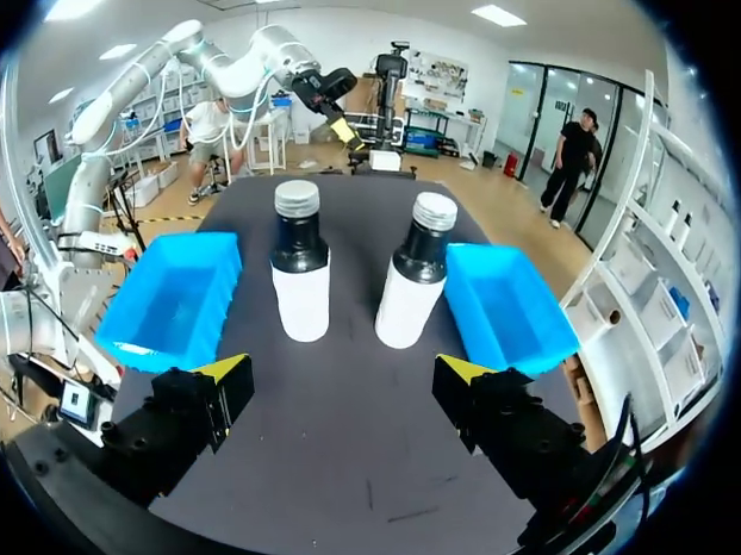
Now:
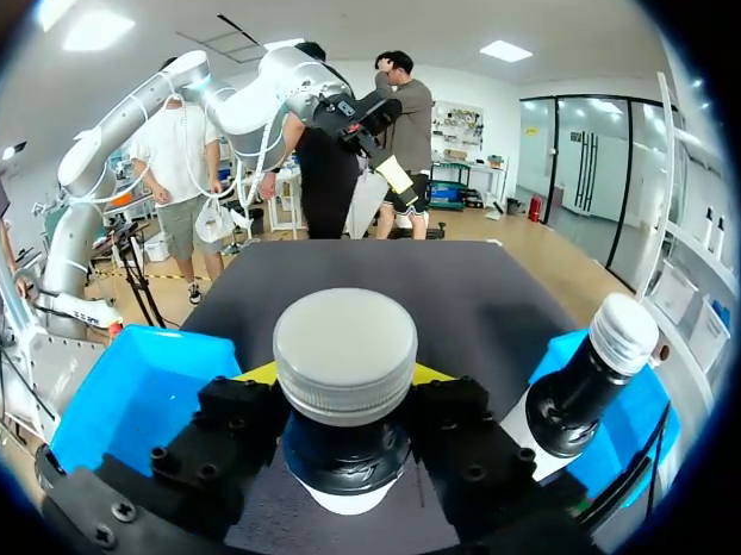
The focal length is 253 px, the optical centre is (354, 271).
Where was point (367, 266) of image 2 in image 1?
[330, 194]
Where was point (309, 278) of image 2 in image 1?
hidden
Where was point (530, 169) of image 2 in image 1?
[512, 127]
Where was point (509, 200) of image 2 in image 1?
[485, 153]
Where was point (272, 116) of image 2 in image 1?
[261, 84]
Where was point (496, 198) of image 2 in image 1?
[472, 149]
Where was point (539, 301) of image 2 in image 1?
[466, 230]
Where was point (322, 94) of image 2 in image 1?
[298, 72]
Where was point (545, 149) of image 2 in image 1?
[528, 111]
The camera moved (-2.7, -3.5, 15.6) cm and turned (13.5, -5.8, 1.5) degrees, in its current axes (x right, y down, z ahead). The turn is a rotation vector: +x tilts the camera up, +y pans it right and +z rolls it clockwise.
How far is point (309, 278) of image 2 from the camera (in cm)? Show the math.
Same point in image 1: hidden, so can't triangulate
Estimated depth: about 46.7 cm
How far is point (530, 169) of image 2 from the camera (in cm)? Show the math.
Same point in image 1: (512, 127)
Lens distortion: too large to triangulate
Estimated depth: about 344.0 cm
